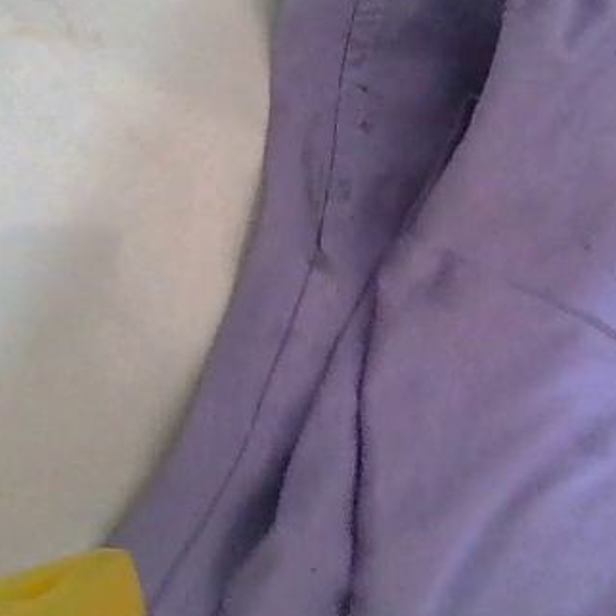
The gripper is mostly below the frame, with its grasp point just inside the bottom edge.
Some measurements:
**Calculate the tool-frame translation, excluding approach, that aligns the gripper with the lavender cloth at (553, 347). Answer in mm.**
34 millimeters right; 24 millimeters down.

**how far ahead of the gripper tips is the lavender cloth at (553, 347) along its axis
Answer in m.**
Approximately 0.106 meters.

